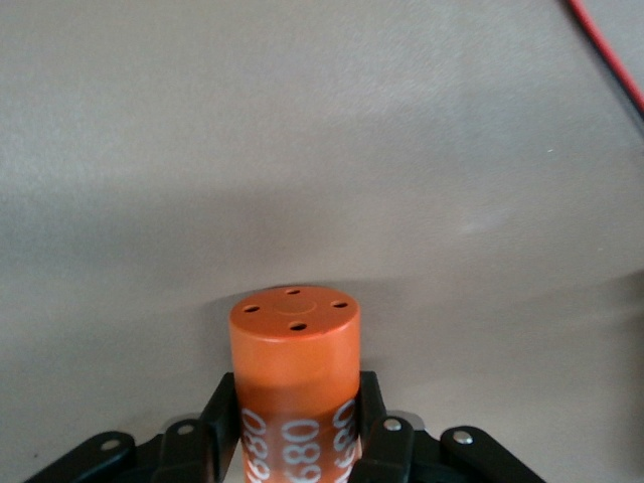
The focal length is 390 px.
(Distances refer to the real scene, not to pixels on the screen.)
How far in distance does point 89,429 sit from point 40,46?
149 millimetres

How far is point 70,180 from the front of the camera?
0.141 metres

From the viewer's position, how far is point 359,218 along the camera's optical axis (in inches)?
6.14

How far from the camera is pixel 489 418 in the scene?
18.6cm

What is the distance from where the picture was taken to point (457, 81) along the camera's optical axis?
0.483 ft

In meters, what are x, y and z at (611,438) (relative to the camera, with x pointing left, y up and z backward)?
(-0.146, -0.098, -0.197)

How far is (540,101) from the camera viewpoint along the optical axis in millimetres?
152

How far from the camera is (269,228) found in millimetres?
153

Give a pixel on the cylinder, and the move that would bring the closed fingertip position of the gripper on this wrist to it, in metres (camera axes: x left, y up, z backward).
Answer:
[295,347], offset (-0.001, 0.032, 0.048)

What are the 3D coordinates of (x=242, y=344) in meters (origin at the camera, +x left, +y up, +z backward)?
(0.026, -0.031, -0.123)

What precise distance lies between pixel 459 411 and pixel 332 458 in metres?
0.083

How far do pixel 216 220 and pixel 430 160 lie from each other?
8.7cm

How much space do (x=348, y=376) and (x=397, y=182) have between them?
0.076m

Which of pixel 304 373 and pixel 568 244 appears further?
pixel 568 244

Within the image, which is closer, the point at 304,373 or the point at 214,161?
the point at 304,373

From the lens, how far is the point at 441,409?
182 mm

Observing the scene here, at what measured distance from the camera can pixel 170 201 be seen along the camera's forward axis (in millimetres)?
147
